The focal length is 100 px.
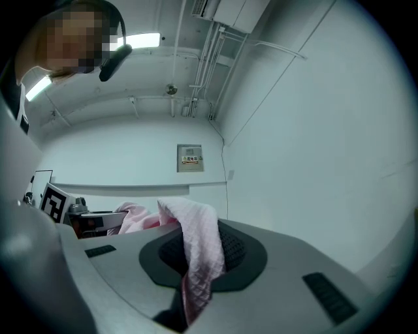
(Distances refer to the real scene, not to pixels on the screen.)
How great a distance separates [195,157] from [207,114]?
43.99 inches

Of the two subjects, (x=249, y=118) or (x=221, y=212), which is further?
(x=221, y=212)

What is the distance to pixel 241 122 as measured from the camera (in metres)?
1.369

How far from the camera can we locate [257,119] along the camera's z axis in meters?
1.067

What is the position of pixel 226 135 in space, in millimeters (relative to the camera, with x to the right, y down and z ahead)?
(330, -662, 1844)

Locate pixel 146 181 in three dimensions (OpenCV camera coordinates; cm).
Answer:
(-91.8, 17.1, 130.1)

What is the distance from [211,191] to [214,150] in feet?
2.487

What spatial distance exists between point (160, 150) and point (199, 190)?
0.918 m

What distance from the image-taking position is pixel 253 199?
119.4 centimetres

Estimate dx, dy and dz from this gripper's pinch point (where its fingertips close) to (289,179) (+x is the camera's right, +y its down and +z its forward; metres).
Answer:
(0.715, 0.032, 0.623)

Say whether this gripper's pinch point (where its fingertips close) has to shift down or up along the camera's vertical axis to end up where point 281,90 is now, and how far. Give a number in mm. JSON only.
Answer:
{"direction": "up", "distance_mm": 826}

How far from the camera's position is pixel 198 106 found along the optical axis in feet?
5.980

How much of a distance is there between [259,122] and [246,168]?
63.1cm

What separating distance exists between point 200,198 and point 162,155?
35.95 inches

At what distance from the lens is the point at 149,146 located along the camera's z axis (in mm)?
1495

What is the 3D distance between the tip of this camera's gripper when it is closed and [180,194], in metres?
1.515

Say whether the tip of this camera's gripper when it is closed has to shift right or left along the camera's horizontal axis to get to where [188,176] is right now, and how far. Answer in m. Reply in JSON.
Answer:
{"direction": "left", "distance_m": 0.317}

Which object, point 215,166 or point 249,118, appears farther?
point 215,166

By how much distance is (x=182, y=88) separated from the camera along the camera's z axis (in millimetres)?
1471

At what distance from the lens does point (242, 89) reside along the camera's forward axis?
1205 mm

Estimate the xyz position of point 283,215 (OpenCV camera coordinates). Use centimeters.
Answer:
(70.5, 43.3, 75.7)

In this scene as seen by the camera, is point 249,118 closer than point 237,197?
Yes

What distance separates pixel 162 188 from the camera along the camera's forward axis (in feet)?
4.822

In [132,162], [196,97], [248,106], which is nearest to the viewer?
[248,106]

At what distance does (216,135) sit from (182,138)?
2.324 feet

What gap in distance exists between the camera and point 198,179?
5.013 ft

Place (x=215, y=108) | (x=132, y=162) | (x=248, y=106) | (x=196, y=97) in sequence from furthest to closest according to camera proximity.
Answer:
1. (x=215, y=108)
2. (x=196, y=97)
3. (x=132, y=162)
4. (x=248, y=106)
